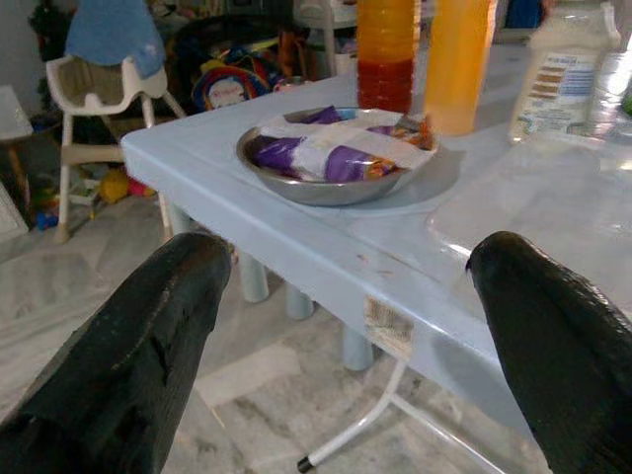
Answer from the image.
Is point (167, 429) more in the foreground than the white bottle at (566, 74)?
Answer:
yes
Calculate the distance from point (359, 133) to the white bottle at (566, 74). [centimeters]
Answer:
It comes to 16.8 cm.
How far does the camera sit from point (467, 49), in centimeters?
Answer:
That's 36.4 cm.
